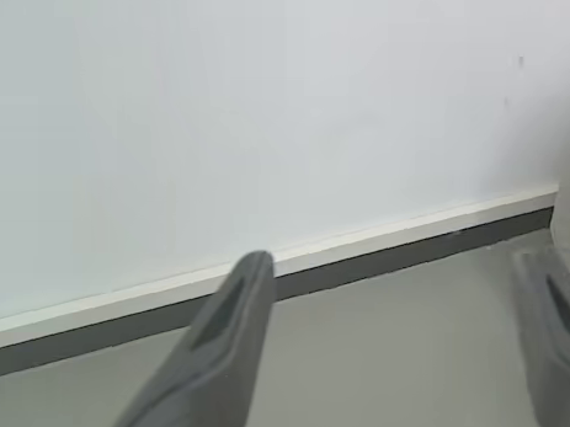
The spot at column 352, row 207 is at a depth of 25 in.
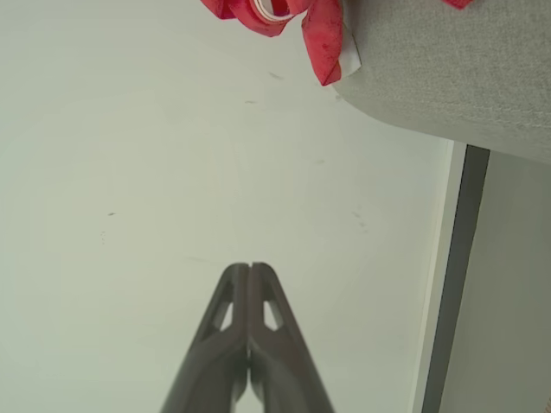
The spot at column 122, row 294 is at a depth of 26 in.
